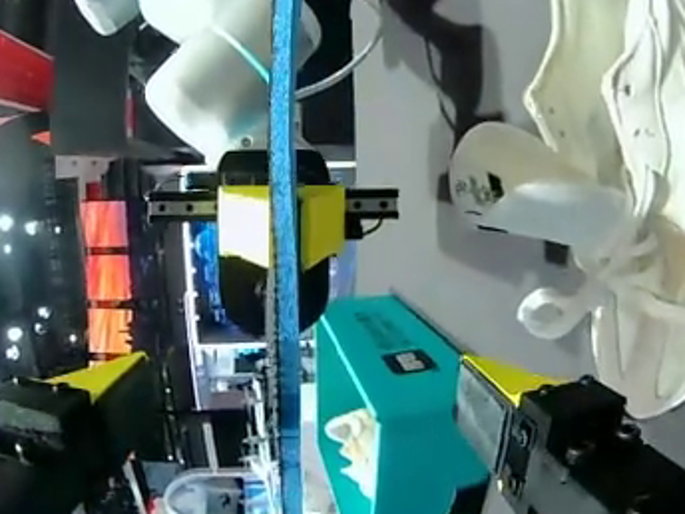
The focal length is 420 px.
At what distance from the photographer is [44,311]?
4826 millimetres

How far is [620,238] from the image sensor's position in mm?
144

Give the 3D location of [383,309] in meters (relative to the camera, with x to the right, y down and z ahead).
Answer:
(0.065, 0.084, 0.665)

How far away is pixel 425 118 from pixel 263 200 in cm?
48.1

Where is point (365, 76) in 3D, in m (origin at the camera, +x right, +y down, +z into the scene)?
(0.050, -0.370, 0.815)

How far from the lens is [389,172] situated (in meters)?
0.729

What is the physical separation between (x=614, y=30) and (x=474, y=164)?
0.137 metres

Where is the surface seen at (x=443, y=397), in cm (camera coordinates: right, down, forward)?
(10.1, 14.3, 40.2)

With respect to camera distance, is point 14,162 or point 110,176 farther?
point 110,176

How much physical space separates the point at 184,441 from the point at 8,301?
313.4cm

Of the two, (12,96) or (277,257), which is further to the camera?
(12,96)

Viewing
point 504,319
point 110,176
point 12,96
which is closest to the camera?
point 504,319

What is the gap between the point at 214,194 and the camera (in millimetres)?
212

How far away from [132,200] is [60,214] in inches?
44.12

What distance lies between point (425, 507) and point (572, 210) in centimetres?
40.3

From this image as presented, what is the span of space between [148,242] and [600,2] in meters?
5.817

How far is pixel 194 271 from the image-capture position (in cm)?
546.5

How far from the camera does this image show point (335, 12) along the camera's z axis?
6.976 feet

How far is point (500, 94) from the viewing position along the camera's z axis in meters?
0.377

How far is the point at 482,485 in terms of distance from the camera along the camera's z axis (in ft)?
1.382

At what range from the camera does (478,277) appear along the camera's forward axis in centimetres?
45.6

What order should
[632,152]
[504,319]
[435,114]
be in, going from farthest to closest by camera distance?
[435,114], [504,319], [632,152]

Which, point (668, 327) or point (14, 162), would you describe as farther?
point (14, 162)
